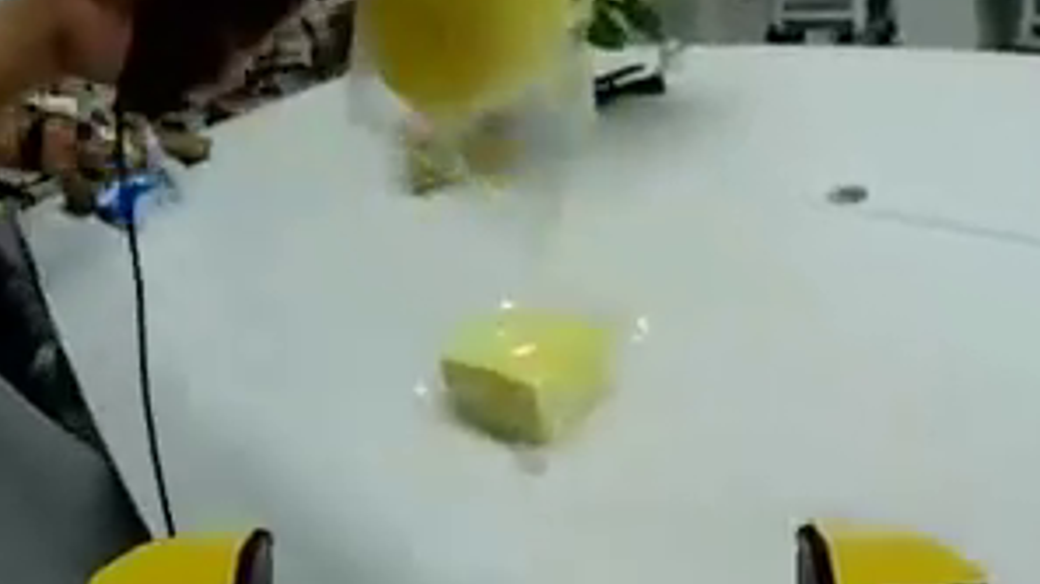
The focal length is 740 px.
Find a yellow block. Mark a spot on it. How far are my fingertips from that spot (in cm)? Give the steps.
Where the fingertips would meet: pixel (591, 512), depth: about 12.8 cm
Yellow block: pixel (527, 375), depth: about 41.2 cm
Forward = object depth - fingertip depth = 41.2 - 12.8 = 28.4 cm
Right of the fingertips: about -1.3 cm
Down from the fingertips: about 3.8 cm
Total distance = sqrt(forward^2 + right^2 + down^2) = sqrt(28.4^2 + (-1.3)^2 + 3.8^2) = 28.7 cm
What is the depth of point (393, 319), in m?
0.602
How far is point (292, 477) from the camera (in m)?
0.428
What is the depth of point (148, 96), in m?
0.306
